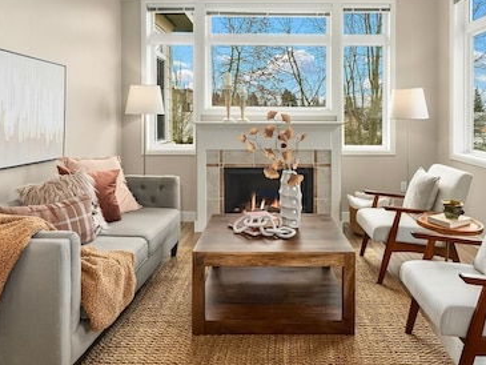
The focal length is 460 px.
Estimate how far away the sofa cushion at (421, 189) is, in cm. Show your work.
Endpoints: (423, 168), (409, 209)
Real size ≈ 34.1 cm
Size in pixels = √((423 − 409)² + (209 − 168)²) = 43 px
Depth = focal length × real size / size in pixels = 460 × 34.1 / 43 = 364.8 cm
